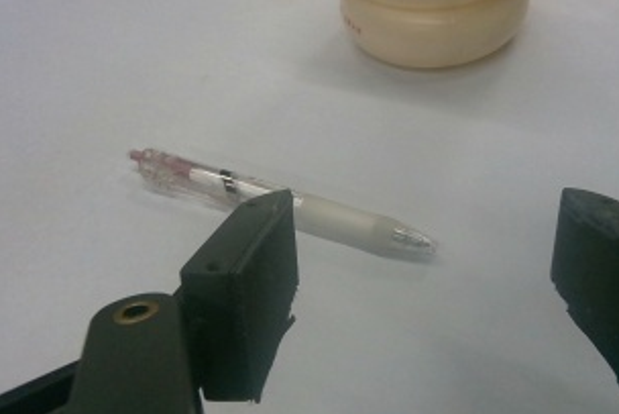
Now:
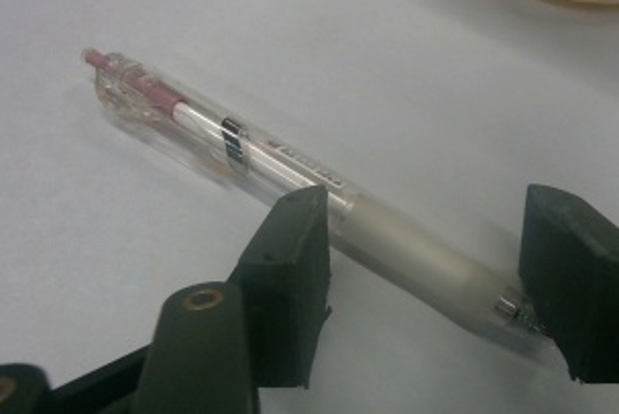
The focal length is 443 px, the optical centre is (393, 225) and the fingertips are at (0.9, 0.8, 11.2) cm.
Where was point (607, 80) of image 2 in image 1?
[462, 109]
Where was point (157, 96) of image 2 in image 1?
[178, 167]
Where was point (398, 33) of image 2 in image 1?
[323, 107]
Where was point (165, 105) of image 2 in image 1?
[184, 170]
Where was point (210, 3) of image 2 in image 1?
[203, 111]
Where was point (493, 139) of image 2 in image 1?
[392, 155]
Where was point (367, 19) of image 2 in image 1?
[303, 103]
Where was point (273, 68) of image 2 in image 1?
[248, 140]
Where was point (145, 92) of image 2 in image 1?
[170, 166]
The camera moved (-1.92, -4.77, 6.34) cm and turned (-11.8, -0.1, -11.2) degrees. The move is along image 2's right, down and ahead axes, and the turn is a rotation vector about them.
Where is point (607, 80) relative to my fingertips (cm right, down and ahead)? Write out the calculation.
Same point in image 1: (462, 109)
Lens distortion: small
With the camera's turn undone = (462, 109) rotated by (11.8, 0.1, 11.2) degrees = (500, 23)
Parallax in x = 500 − 607 = -107 px
Pixels from centre = 500 − 393 = 107 px
Depth = (focal length × move right − pixels from centre × move ahead) / parallax = (443 × (-1.92) − 107 × 6.34) / (-107) = (-850.56 − 678.38) / (-107) = -1528.94 / (-107) = 14.3 cm
Right of the camera = (x − centre x) × depth / focal length = (607 − 393) × 14.3 / 443 = 6.9 cm
Down from the camera = (y − centre y) × depth / focal length = (80 − 225) × 14.3 / 443 = -4.7 cm
From the fingertips = (right, down, depth) − fingertips = (6.9, -4.7, 14.3) − (0.9, 0.8, 11.2) = (6.0, -5.5, 3.1) cm
Between the fingers? no
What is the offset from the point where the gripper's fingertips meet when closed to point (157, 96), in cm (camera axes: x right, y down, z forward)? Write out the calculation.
Same point in image 1: (178, 167)
Lens distortion: small
With the camera's turn undone = (178, 167) rotated by (11.8, 0.1, 11.2) degrees = (191, 27)
Parallax in y = 27 − 96 = -69 px
Pixels from centre = 27 − 225 = -198 px
Depth = (focal length × move down − pixels from centre × move ahead) / parallax = (443 × (-4.77) − (-198) × 6.34) / (-69) = (-2113.11 − (-1255.32)) / (-69) = -857.79 / (-69) = 12.4 cm
Right of the camera = (x − centre x) × depth / focal length = (157 − 393) × 12.4 / 443 = -6.6 cm
Down from the camera = (y − centre y) × depth / focal length = (96 − 225) × 12.4 / 443 = -3.6 cm
From the fingertips = (right, down, depth) − fingertips = (-6.6, -3.6, 12.4) − (0.9, 0.8, 11.2) = (-7.5, -4.4, 1.2) cm
Between the fingers? no
